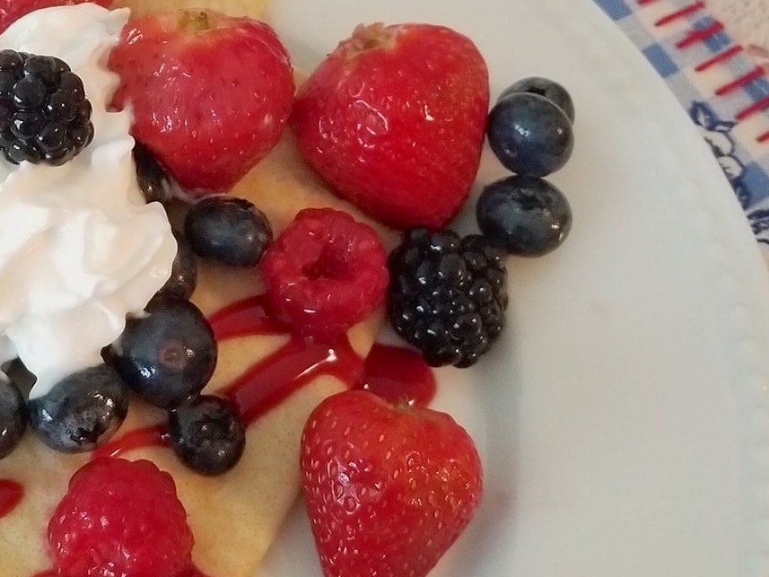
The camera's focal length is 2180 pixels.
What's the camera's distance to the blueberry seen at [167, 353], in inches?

The camera is 13.1 in from the blueberry seen at [167, 353].

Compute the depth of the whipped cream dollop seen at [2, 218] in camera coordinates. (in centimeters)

About 33.2 cm from the camera.

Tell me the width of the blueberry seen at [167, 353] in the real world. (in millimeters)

roughly 15 mm

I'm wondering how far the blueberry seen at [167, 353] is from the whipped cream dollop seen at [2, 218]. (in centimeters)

Around 3.3 cm, point to point.

